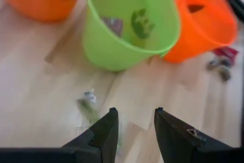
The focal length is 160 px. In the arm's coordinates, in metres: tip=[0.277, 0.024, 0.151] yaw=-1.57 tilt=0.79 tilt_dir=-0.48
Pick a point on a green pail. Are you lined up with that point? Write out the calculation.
Green pail: pixel (131, 29)
Spot straight below the gripper: (86, 129)
Error right in the image ≈ 0.071 m
Error up in the image ≈ 0.201 m
Image right, in the arm's axes = (cos(yaw), sin(yaw)) = (cos(-1.57), sin(-1.57)) = (0.001, -1.000)
Image up, in the arm's axes = (-sin(yaw), cos(yaw)) = (1.000, 0.001)
Move = error right × image right + error up × image up = 0.071 × (0.001, -1.000) + 0.201 × (1.000, 0.001) = (0.201, -0.071) m
Goal = tip + move = (0.277, 0.024) + (0.201, -0.071) = (0.478, -0.047) m
Length of the move = √(0.201² + (-0.071)²) = 0.213 m
Lined up (within 0.02 m)? 0.213 ≥ 0.02, so no
